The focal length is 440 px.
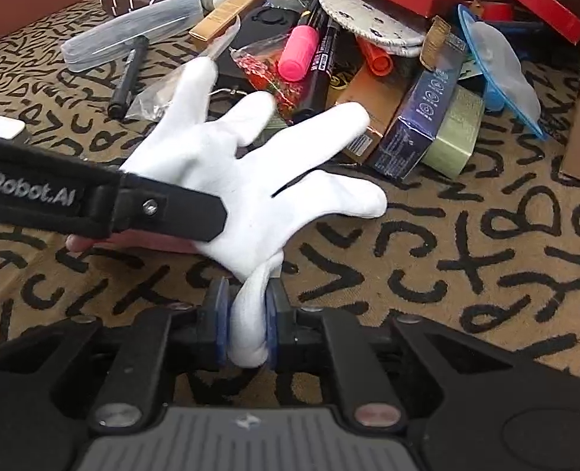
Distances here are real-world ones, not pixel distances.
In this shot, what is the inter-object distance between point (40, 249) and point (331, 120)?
0.160 meters

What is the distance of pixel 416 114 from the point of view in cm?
20.4

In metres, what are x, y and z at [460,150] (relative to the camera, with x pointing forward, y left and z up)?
(0.211, -0.088, 0.041)

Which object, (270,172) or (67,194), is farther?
(270,172)

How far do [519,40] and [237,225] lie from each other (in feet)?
0.844

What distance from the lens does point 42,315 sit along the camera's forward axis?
174mm

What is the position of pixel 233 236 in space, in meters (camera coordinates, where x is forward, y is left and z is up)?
(0.158, 0.020, 0.000)

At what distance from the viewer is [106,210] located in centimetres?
9.8

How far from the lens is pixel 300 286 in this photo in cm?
18.4

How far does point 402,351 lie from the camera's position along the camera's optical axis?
80 mm

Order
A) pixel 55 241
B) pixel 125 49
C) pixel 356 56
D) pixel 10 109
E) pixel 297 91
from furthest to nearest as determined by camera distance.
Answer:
pixel 125 49
pixel 10 109
pixel 356 56
pixel 297 91
pixel 55 241

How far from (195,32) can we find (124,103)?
95mm

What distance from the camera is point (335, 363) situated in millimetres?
75

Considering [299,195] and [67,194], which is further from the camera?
[299,195]

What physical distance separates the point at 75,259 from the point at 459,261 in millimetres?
180

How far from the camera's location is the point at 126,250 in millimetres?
200

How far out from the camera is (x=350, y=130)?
190mm

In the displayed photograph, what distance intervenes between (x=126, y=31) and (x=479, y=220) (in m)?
0.357

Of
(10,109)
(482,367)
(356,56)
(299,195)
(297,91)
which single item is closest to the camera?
(482,367)

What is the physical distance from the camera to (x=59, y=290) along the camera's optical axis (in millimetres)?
185

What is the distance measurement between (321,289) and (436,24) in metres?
0.189

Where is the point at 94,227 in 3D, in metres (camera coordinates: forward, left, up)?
(0.097, 0.046, 0.001)
